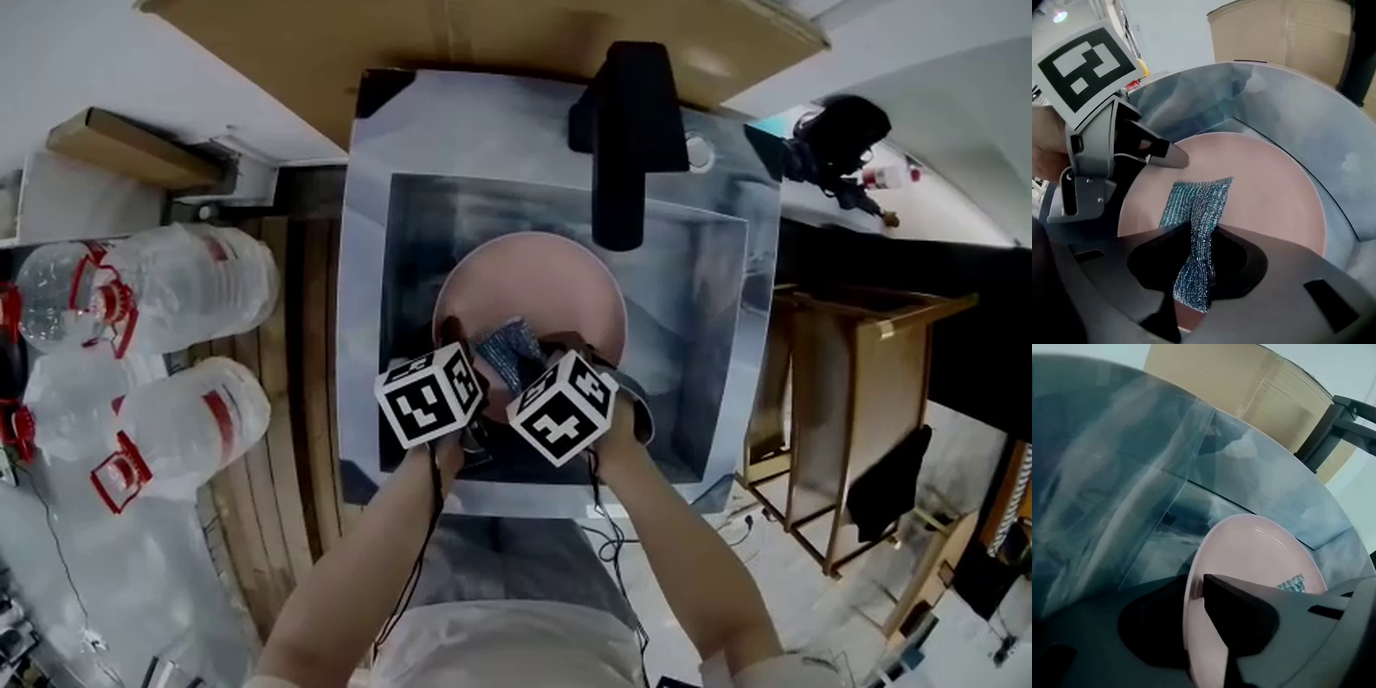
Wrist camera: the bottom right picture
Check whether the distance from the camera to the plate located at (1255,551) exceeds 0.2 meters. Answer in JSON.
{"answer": false}
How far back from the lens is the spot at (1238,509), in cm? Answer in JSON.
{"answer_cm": 22.9}
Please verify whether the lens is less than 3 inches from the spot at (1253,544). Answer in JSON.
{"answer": false}
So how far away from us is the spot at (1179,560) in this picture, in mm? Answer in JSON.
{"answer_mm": 120}
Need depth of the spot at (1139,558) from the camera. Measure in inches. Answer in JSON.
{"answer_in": 4.0}
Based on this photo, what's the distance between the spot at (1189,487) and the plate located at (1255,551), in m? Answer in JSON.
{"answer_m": 0.149}
